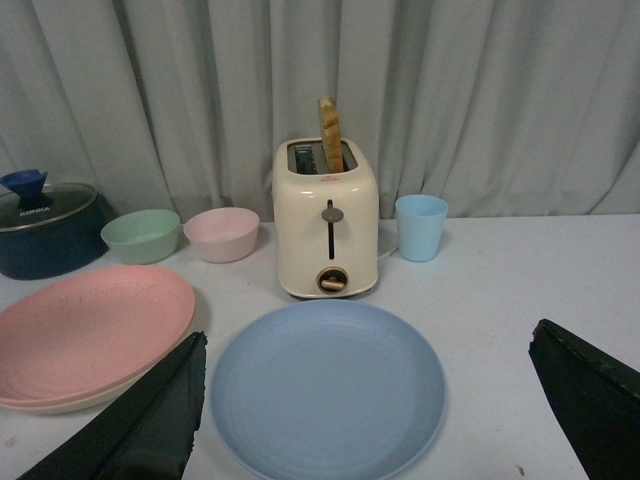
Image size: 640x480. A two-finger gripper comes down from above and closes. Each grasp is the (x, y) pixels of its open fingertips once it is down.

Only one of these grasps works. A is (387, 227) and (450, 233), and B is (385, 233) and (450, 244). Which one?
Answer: A

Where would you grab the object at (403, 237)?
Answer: [[390, 228], [449, 234]]

